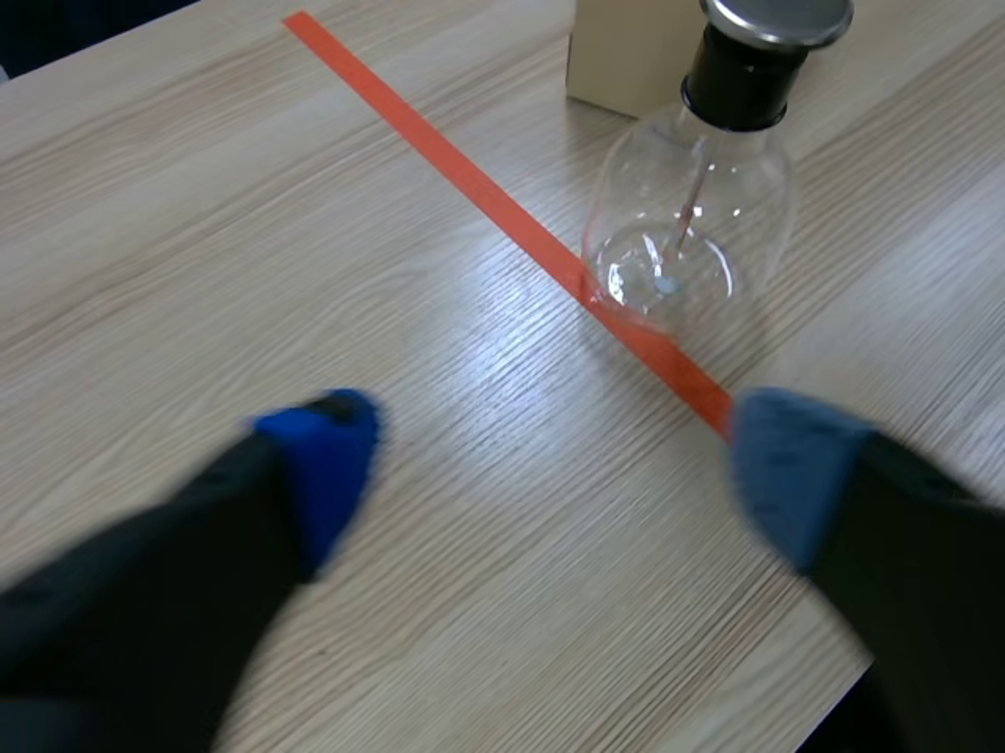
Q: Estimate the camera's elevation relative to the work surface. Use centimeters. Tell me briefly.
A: The camera is 27.3 cm above the work surface.
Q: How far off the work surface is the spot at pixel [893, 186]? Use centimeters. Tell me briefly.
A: Measured up from the work surface, the spot at pixel [893, 186] is at 0.0 cm.
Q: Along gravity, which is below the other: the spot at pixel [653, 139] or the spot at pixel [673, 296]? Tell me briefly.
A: The one that's lower is the spot at pixel [673, 296].
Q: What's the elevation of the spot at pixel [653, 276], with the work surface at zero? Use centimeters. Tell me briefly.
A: Measured up from the work surface, the spot at pixel [653, 276] is at 4.0 cm.
